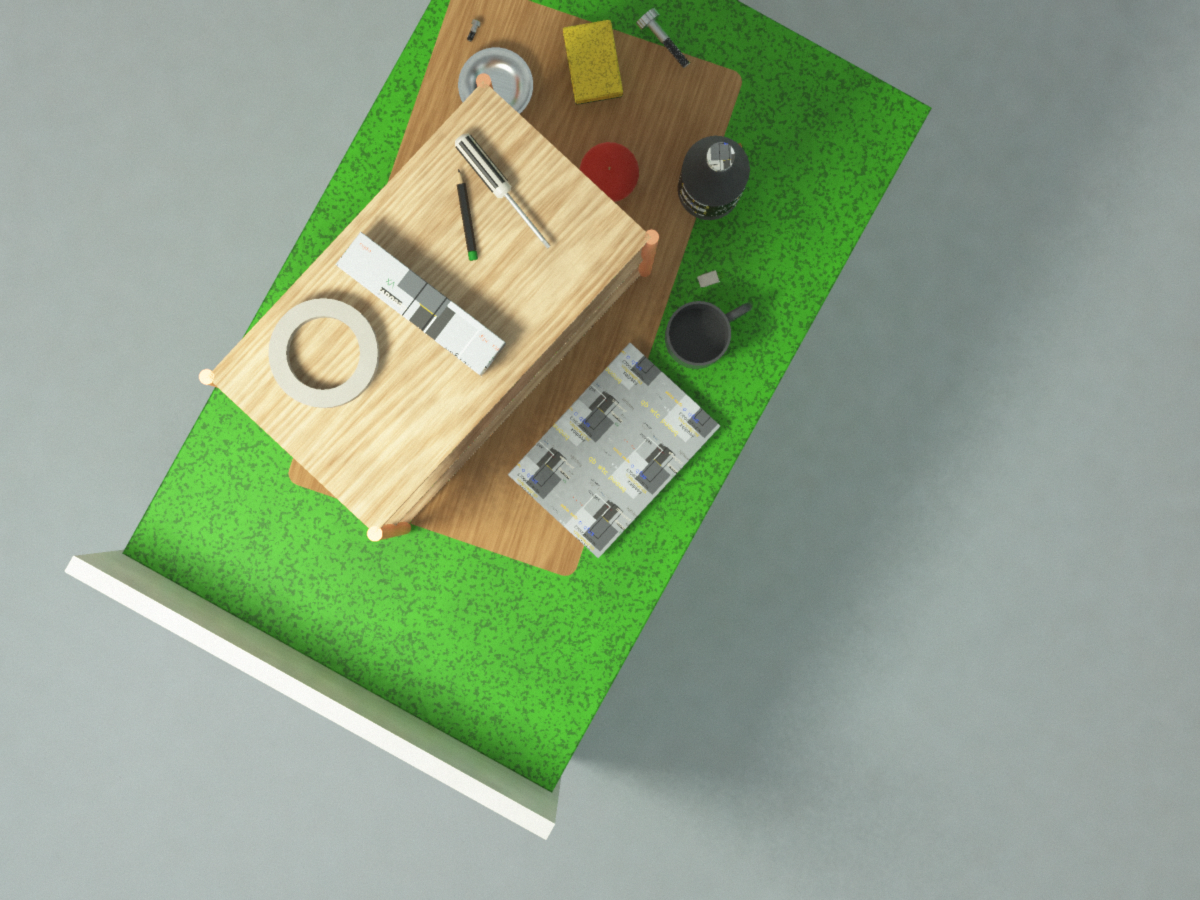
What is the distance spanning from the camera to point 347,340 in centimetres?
266.6

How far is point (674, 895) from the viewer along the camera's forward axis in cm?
373.3

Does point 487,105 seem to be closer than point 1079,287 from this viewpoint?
Yes

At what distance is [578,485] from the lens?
3045mm

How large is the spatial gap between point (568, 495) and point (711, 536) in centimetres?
72.9

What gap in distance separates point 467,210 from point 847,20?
49.66 inches

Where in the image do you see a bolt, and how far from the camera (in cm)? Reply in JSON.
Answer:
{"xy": [662, 35], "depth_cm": 305.9}

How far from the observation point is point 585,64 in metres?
3.047

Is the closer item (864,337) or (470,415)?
(470,415)

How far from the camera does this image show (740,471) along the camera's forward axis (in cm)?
374.3

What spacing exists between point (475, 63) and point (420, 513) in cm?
54.2

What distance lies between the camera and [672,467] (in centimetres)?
304.5

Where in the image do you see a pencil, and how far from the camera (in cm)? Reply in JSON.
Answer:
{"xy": [466, 218], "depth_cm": 265.9}

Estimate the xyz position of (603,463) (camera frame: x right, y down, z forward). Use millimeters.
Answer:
(4, 16, 3045)

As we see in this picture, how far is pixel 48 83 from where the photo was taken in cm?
375.2

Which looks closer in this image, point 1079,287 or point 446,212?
point 446,212

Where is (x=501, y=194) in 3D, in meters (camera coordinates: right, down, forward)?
(-0.102, -0.264, 2.651)

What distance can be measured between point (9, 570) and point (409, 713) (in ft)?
3.064

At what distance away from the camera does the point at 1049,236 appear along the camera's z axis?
374.8 cm
